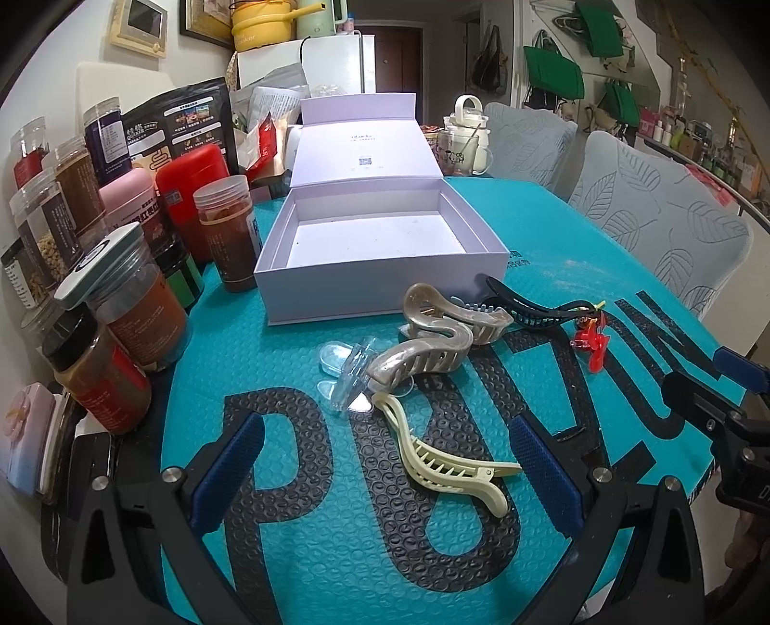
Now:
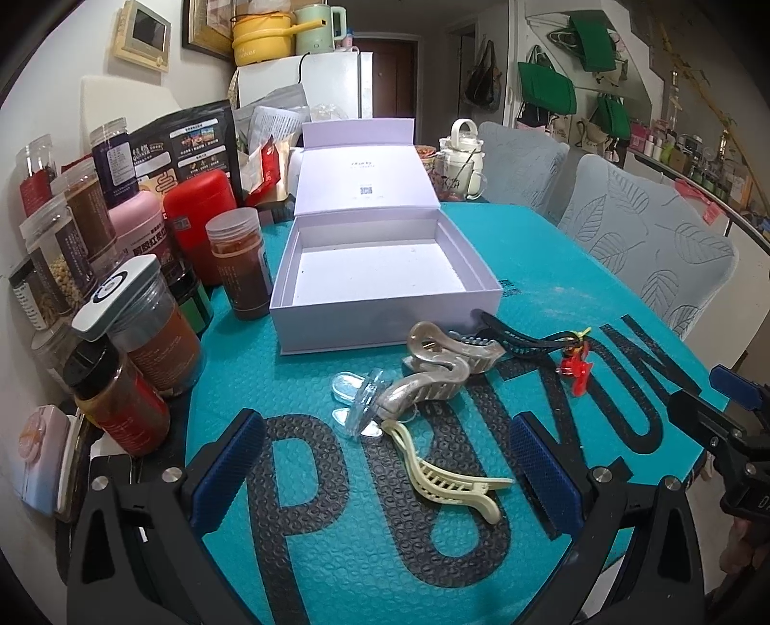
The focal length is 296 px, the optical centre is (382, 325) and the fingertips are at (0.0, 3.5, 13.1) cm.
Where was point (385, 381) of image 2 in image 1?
[377, 351]
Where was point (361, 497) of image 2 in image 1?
[346, 482]
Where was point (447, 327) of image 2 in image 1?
[448, 293]
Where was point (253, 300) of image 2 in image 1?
[242, 270]
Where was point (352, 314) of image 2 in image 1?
[343, 278]
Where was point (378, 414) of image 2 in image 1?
[369, 386]
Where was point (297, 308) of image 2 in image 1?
[284, 271]
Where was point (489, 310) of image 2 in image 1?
[494, 276]
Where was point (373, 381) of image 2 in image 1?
[363, 350]
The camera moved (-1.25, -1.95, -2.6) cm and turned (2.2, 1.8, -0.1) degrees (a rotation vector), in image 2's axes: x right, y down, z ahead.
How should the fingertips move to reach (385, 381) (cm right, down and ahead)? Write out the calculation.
Match in image 1: (377, 351)
Lens distortion: small
Corrected for the turn = (377, 351) rotated by (-2.2, -1.8, 0.1) degrees = (368, 363)
Shift in y = 363 - 381 = -18 px
Pixels from centre = 363 - 325 = 38 px
Depth = (focal length * move down - pixels from centre * move ahead) / shift = (296 * (-1.95) - 38 * (-2.6)) / (-18) = (-577.2 - (-98.8)) / (-18) = -478.4 / (-18) = 26.6 cm
Right of the camera = (x - centre x) * depth / focal length = (385 - 382) * 26.6 / 296 = 0.3 cm
Down from the camera = (y - centre y) * depth / focal length = (381 - 325) * 26.6 / 296 = 5.0 cm
From the fingertips = (right, down, depth) - fingertips = (0.3, 5.0, 26.6) - (0.0, 3.5, 13.1) = (0.3, 1.5, 13.5) cm
Between the fingers? no
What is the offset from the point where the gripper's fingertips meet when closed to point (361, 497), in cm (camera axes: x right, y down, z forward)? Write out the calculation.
Match in image 1: (346, 482)
Lens distortion: significant, but it mostly cancels in the depth
Corrected for the turn = (346, 482) rotated by (-2.2, -1.8, 0.1) degrees = (335, 498)
Shift in x = 335 - 361 = -26 px
Pixels from centre = 335 - 382 = -47 px
Depth = (focal length * move right - pixels from centre * move ahead) / shift = (296 * (-1.25) - (-47) * (-2.6)) / (-26) = (-370 - 122.2) / (-26) = -492.2 / (-26) = 18.9 cm
Right of the camera ≈ -1.6 cm
Down from the camera ≈ 12.6 cm
From the fingertips = (right, down, depth) - fingertips = (-1.6, 12.6, 18.9) - (0.0, 3.5, 13.1) = (-1.6, 9.1, 5.8) cm
Between the fingers? no
